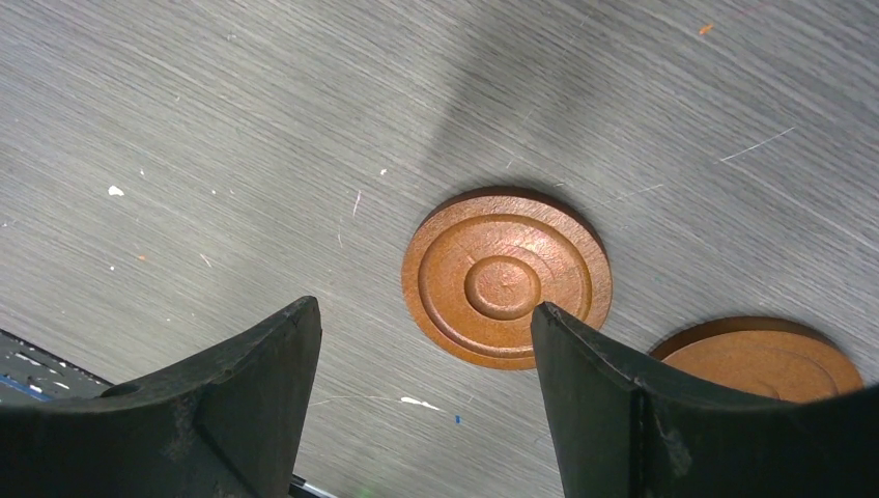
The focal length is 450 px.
The lateral move that lines the hand up with the ringed coaster at (505, 253) is 4 centimeters to the right.
Along where the gripper points, the separation between its tips and the ringed coaster at (505, 253) is 6 centimeters.
